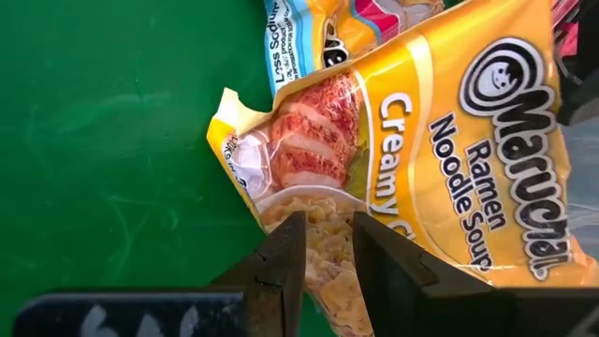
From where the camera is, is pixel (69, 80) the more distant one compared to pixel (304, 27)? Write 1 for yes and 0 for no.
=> 0
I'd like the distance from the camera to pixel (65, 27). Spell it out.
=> eight centimetres
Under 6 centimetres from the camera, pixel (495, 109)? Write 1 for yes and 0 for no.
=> 0
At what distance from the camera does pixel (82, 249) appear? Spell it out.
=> nine centimetres
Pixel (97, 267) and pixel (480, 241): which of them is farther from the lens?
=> pixel (480, 241)
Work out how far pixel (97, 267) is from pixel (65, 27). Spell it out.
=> seven centimetres
